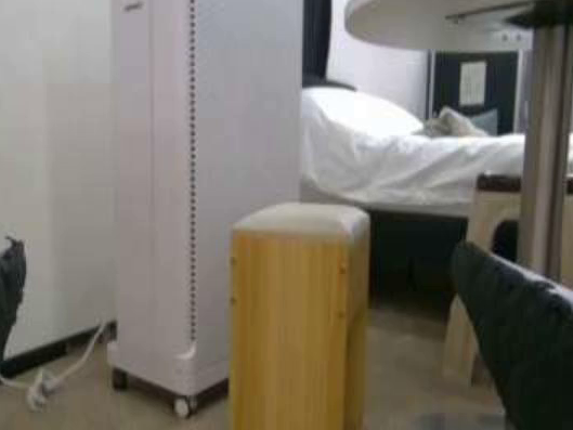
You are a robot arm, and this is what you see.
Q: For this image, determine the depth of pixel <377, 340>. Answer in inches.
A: 79.8 in.
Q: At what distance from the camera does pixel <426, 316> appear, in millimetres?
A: 2314 mm.
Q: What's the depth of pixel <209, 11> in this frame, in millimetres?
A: 1286 mm.
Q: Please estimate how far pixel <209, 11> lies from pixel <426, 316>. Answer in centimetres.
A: 145.7 cm.
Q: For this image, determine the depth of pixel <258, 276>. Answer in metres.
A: 1.071 m.
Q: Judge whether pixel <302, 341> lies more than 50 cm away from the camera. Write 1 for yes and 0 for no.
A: 1
